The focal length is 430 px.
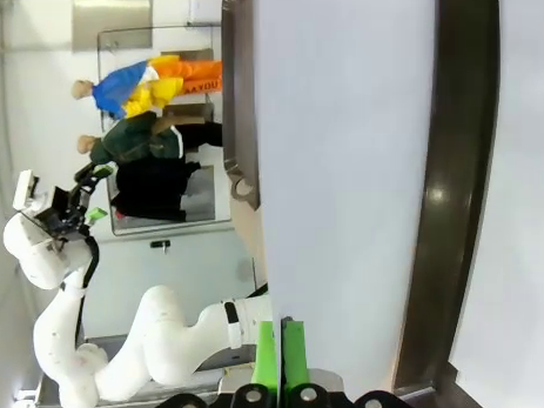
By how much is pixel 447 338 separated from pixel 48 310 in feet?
3.190

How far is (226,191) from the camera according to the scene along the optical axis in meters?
4.647

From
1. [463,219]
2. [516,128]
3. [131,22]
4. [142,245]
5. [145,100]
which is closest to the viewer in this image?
[516,128]

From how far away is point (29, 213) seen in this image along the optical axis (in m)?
0.717

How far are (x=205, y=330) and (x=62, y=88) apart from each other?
3.787 meters

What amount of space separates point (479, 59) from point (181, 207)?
4.312 metres

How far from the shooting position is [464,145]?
246 millimetres

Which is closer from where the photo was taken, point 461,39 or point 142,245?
point 461,39

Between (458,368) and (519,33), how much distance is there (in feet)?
0.745

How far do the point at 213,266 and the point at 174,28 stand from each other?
262.1 centimetres

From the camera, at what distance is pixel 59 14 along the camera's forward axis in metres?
3.597

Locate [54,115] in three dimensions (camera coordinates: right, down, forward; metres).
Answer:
(-2.208, -0.908, 3.888)

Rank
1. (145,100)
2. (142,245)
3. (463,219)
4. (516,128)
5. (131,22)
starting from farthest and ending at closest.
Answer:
(142,245) → (131,22) → (145,100) → (463,219) → (516,128)

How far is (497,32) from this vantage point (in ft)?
0.682

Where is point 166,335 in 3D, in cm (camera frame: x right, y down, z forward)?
(-23.7, 29.1, 89.8)

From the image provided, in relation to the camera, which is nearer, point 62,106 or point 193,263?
point 62,106

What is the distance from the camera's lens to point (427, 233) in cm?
27.0

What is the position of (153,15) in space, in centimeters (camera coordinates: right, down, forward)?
(-117.9, -186.7, 383.8)

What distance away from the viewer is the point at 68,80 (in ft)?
12.546

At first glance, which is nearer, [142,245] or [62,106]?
[62,106]

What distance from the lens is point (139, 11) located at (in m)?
3.791

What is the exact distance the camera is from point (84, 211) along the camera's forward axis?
2.401 ft

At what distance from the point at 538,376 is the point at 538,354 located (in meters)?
0.014
